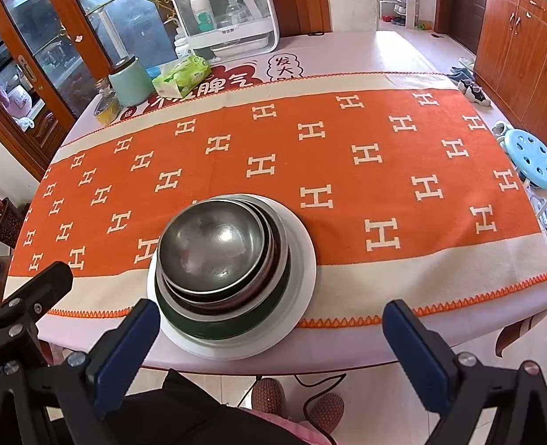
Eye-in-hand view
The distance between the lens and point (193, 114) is 21.9 inches.
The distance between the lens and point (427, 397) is 2.7 inches.
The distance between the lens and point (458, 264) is 11.5 inches.
